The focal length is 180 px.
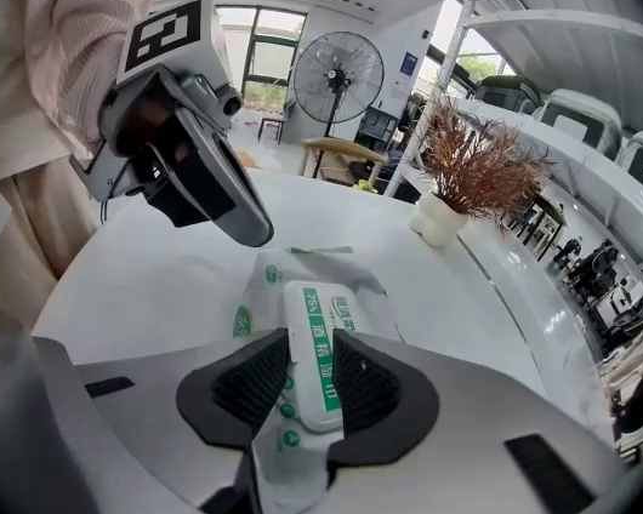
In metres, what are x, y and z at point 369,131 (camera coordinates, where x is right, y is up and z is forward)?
(1.048, 2.619, 3.313)

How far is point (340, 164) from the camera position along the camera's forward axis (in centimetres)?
220.6

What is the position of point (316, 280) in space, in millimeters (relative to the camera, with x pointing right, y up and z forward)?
(-4, -20, 151)

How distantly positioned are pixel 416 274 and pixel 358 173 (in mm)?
1210

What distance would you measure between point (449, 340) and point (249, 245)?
0.24 metres

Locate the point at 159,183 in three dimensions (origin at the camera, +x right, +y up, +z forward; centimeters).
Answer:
(-12.8, 5.7, 10.8)

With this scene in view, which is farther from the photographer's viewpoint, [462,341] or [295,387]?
[462,341]

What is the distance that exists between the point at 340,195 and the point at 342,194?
11 millimetres

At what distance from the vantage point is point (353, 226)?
0.958 feet

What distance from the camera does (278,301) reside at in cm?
12.3

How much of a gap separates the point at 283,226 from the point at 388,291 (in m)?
0.16

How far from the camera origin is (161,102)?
0.204 ft

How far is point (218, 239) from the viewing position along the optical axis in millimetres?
190

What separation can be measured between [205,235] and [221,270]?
2.20 inches

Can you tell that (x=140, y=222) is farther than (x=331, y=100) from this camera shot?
No

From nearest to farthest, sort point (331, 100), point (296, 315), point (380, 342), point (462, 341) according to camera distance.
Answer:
point (380, 342) → point (296, 315) → point (462, 341) → point (331, 100)

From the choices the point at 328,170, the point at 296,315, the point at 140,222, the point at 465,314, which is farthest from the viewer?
the point at 328,170

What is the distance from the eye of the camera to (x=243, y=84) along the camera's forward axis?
7.624 ft

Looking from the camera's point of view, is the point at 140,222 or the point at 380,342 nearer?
the point at 380,342

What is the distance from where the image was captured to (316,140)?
0.60m

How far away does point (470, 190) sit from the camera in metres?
0.24

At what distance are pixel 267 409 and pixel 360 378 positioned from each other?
0.05 m

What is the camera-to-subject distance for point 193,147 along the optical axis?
0.08 metres
